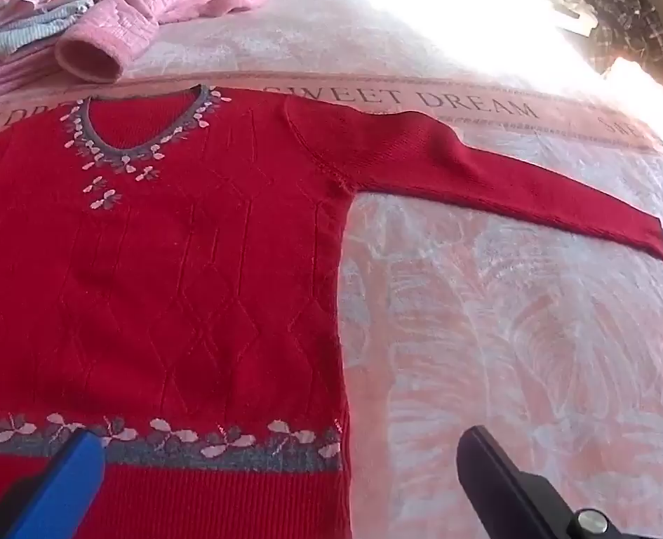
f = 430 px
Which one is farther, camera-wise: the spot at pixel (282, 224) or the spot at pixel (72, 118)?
The spot at pixel (72, 118)
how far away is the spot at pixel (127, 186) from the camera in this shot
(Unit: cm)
38.2 cm
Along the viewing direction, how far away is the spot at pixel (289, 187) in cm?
40.1 cm
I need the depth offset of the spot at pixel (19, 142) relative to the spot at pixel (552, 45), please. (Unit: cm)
-45.9 cm
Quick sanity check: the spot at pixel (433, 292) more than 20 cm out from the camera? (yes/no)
Yes
